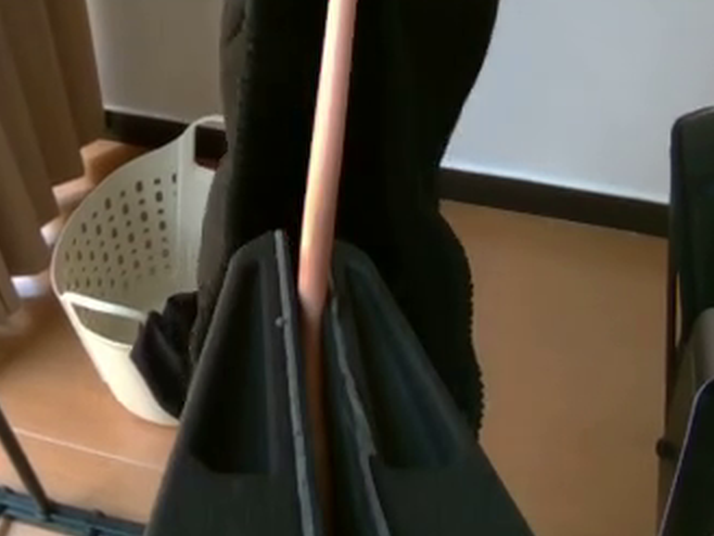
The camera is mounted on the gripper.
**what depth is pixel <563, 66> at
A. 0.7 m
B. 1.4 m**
B

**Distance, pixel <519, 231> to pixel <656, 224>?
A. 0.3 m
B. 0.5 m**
A

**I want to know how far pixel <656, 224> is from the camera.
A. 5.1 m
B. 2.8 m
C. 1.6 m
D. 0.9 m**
C

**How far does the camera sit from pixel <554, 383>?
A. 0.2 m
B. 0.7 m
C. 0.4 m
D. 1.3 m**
D

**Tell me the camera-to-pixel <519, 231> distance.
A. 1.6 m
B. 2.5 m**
A

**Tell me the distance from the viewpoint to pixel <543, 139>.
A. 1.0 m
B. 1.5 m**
B

